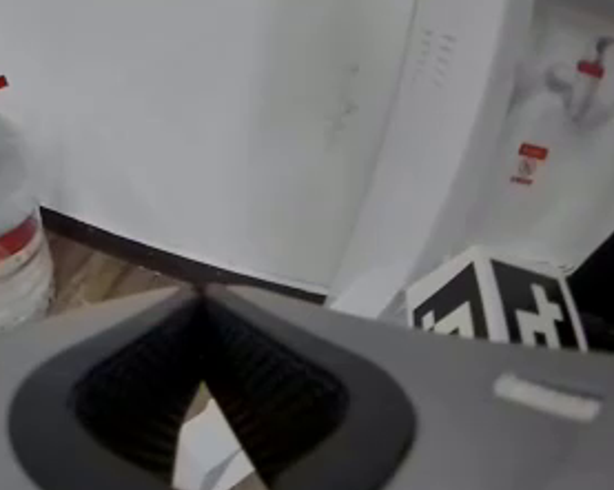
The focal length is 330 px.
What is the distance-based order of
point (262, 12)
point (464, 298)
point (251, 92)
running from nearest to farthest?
point (464, 298), point (262, 12), point (251, 92)

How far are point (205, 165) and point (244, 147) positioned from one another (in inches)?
3.59

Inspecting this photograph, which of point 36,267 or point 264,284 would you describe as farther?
point 264,284

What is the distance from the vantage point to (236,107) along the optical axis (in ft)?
1.766

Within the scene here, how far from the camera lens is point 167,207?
0.677m

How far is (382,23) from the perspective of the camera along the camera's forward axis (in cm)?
45.5

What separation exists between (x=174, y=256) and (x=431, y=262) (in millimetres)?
573

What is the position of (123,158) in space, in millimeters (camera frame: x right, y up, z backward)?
(-376, 165, -603)

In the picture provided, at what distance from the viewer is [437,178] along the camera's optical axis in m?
0.351

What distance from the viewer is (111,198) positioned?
67.0 centimetres

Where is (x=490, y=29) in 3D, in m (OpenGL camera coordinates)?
(0.170, 0.163, -0.247)

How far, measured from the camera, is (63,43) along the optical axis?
441 millimetres

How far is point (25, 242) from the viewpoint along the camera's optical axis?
0.488m

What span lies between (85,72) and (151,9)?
20.0 centimetres

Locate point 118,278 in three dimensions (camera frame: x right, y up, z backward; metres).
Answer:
(-0.439, -0.104, -0.742)

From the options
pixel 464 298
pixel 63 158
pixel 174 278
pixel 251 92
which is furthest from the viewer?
pixel 174 278

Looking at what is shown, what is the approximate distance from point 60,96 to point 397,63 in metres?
0.664

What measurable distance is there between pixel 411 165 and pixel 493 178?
4.48 inches

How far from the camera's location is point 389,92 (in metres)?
0.525

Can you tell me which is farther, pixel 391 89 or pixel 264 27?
pixel 391 89

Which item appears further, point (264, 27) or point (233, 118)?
point (233, 118)

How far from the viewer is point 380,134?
57.0 cm

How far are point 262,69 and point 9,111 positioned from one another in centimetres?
63.1
